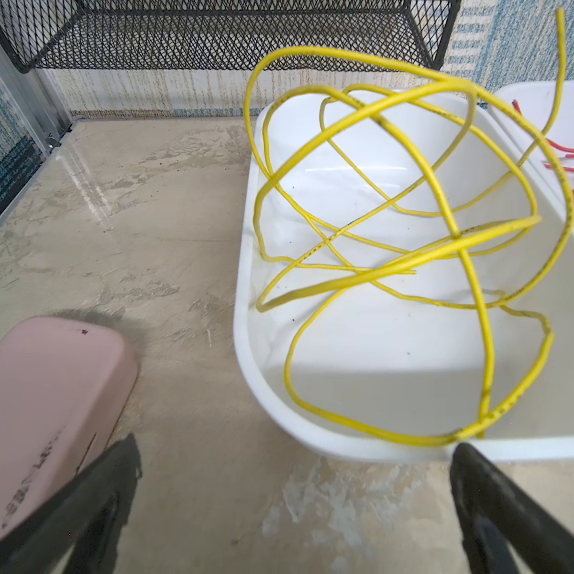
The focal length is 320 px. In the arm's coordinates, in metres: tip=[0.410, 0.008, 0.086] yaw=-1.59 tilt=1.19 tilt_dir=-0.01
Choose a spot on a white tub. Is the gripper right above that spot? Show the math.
White tub: at (244, 318)
Where the gripper would land: (294, 506)
Offset right in the picture ≈ -0.018 m
Offset up in the picture ≈ 0.049 m
Picture right, in the arm's axes = (cos(yaw), sin(yaw)) = (cos(-1.59), sin(-1.59)) = (-0.019, -1.000)
Picture up, in the arm's axes = (-sin(yaw), cos(yaw)) = (1.000, -0.019)
Move = offset right · picture right + offset up · picture up = -0.018 · (-0.019, -1.000) + 0.049 · (1.000, -0.019) = (0.049, 0.017) m
New position = tip + move = (0.410, 0.008) + (0.049, 0.017) = (0.459, 0.025) m
Length of the move = √(0.049² + 0.017²) = 0.052 m
Lined up (within 0.02 m)? 0.052 ≥ 0.02, so no
